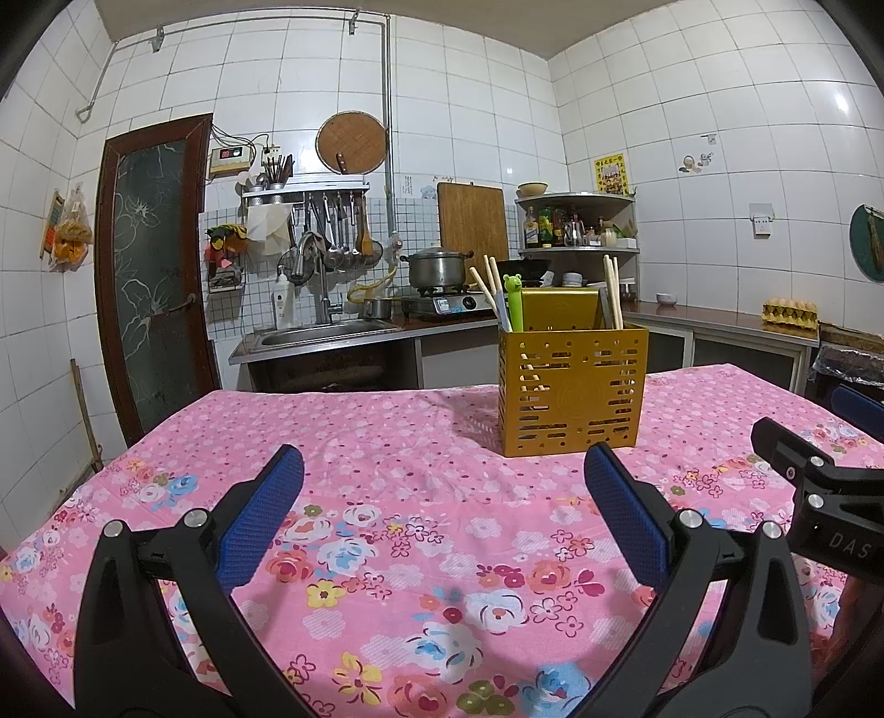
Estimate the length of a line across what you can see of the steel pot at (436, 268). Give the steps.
Actual size ~ 16.9 cm
Edges: (436, 246), (438, 287)
Size in the image = sqrt((438 - 436)**2 + (287 - 246)**2) = 41 px
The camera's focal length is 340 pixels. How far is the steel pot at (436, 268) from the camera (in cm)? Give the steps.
Depth = focal length * actual size / size in the image = 340 * 16.9 / 41 = 140.1 cm
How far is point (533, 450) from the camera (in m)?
0.333
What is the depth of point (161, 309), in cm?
118.6
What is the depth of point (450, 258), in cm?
138.3
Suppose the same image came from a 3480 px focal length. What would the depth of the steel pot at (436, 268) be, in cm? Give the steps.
Depth = focal length * actual size / size in the image = 3480 * 16.9 / 41 = 1434.4 cm
